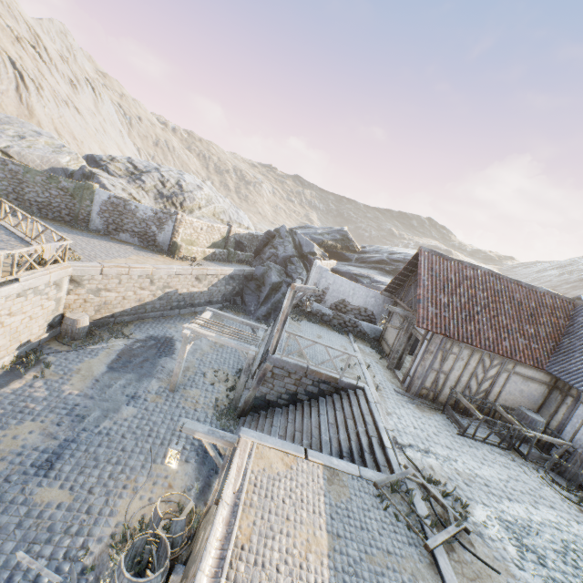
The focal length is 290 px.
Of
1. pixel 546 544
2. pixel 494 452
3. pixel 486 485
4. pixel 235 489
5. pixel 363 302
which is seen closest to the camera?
pixel 235 489

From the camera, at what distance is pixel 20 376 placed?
1070 cm

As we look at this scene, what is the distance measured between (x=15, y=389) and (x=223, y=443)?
27.7 feet

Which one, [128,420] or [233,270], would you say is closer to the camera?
[128,420]

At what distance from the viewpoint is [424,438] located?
31.2ft

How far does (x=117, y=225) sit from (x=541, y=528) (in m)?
25.6

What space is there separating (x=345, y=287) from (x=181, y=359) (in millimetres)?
10360

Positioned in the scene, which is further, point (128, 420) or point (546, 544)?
point (128, 420)

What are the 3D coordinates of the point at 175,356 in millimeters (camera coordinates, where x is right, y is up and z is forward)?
(-6082, -3411, 15266)

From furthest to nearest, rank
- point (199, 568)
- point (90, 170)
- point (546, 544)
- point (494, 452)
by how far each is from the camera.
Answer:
point (90, 170), point (494, 452), point (546, 544), point (199, 568)

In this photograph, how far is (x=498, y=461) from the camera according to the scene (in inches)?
381

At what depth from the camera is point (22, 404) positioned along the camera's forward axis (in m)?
9.65

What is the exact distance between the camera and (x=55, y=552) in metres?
6.43

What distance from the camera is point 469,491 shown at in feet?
25.6

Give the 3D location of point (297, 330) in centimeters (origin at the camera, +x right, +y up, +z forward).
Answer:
(31, -204, 1538)

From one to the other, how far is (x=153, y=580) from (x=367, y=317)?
14.9 metres

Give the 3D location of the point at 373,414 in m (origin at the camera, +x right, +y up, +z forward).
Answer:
(2.78, -4.18, 9.95)

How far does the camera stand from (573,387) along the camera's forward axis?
1114 centimetres

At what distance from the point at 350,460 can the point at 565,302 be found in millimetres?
13118

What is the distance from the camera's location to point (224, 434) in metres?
7.27

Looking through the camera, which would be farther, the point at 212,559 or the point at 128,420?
the point at 128,420

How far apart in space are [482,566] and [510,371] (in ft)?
26.5

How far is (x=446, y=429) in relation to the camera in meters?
10.6
